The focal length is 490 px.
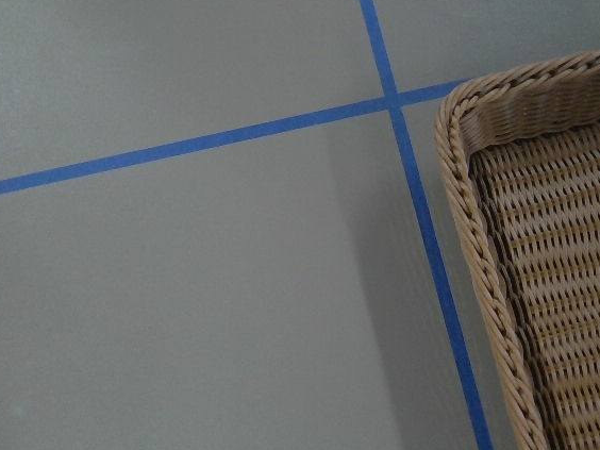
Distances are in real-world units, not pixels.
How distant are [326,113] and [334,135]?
18mm

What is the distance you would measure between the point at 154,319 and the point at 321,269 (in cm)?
12.1

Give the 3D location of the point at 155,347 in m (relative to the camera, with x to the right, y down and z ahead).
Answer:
(-0.099, 0.084, 0.341)

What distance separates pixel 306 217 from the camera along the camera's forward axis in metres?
0.35

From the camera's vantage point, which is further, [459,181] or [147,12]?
[147,12]

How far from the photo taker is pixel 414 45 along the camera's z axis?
1.209 feet

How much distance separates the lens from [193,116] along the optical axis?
1.180 ft

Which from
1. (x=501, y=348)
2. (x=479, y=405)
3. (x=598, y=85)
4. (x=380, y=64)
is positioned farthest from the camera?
(x=380, y=64)

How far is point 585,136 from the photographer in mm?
343

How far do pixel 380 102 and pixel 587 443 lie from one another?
264 mm

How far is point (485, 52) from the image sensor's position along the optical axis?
369mm

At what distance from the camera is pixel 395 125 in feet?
1.19

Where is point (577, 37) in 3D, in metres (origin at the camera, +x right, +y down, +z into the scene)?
(0.209, -0.141, 0.371)

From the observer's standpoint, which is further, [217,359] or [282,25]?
[282,25]

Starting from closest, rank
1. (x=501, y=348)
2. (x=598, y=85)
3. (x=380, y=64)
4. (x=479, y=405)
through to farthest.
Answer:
(x=501, y=348) → (x=598, y=85) → (x=479, y=405) → (x=380, y=64)

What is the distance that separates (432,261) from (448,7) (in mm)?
192

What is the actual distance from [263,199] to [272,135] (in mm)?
48

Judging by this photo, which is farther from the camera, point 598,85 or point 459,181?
point 598,85

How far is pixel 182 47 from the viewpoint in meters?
0.36

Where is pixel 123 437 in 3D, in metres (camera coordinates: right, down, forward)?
(-0.119, 0.143, 0.333)

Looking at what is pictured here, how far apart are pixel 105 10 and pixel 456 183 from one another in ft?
0.94

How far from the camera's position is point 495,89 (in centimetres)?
29.4

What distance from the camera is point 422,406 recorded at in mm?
340
